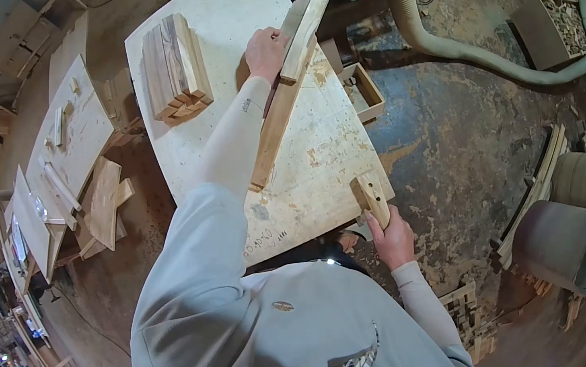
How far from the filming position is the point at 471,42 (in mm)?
1265

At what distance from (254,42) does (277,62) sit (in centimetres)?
7.1

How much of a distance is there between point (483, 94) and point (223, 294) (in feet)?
6.370

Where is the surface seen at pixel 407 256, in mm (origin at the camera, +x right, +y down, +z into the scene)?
(252, 165, 491)

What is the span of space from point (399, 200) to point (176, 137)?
51.32 inches

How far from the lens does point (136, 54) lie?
0.579 m

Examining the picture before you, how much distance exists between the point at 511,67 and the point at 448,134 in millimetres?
966

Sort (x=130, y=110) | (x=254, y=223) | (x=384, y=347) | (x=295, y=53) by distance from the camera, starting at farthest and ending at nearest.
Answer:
(x=130, y=110) > (x=254, y=223) > (x=295, y=53) > (x=384, y=347)

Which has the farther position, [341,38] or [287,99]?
[341,38]

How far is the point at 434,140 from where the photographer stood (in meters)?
1.388

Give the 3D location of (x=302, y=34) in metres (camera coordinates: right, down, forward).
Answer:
(0.018, -0.336, 0.488)

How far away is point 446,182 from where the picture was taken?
4.591 feet

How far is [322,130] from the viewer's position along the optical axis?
545 millimetres

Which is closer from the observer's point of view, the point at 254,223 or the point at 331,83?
the point at 331,83

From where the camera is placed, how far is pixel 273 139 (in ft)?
1.781

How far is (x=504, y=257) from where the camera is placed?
4.169 feet

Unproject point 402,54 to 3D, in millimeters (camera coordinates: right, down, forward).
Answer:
(709, -840, 1355)

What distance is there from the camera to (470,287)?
133.3cm

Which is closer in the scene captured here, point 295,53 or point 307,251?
point 295,53

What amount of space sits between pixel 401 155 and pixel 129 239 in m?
2.197

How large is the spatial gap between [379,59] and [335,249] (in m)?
1.229

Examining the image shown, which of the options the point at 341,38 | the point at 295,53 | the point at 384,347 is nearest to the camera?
the point at 384,347

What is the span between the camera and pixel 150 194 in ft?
5.556
